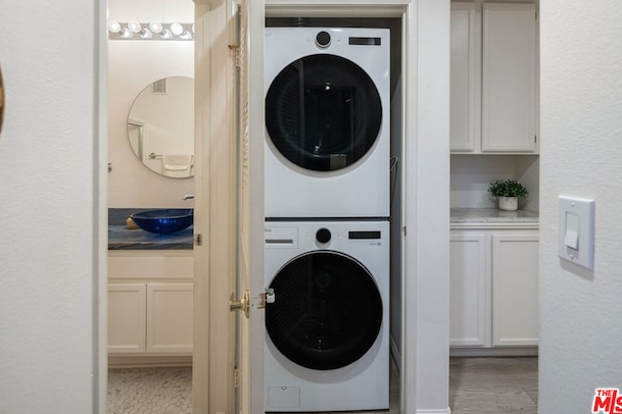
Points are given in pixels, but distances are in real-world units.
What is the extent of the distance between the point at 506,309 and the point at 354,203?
1.33 m

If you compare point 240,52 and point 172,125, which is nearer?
point 240,52

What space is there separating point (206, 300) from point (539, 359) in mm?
1442

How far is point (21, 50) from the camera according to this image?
0.59m

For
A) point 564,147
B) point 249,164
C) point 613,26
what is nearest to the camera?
point 613,26

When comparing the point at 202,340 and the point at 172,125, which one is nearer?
the point at 202,340

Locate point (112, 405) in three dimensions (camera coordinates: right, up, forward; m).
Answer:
(-1.07, -1.08, 1.96)

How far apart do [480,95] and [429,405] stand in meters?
2.01

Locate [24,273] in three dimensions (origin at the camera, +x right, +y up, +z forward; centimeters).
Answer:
(-49, -11, 61)

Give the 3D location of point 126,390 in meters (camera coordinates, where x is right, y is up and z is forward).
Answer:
(-1.06, -1.06, 2.08)

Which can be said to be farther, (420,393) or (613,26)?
(420,393)

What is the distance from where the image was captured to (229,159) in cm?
175

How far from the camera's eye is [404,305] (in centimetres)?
176

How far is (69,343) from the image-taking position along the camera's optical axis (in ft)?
2.29

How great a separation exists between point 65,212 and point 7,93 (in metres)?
0.22

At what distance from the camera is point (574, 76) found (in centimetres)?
58

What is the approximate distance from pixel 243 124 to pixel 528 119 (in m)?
2.15

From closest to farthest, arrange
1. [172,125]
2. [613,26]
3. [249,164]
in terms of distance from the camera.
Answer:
[613,26]
[249,164]
[172,125]

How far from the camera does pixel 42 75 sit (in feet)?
2.08

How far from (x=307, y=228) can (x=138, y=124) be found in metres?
1.52

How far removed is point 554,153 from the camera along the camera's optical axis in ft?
2.08

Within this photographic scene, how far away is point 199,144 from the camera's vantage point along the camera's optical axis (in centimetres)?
175

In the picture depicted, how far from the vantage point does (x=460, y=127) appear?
252 centimetres
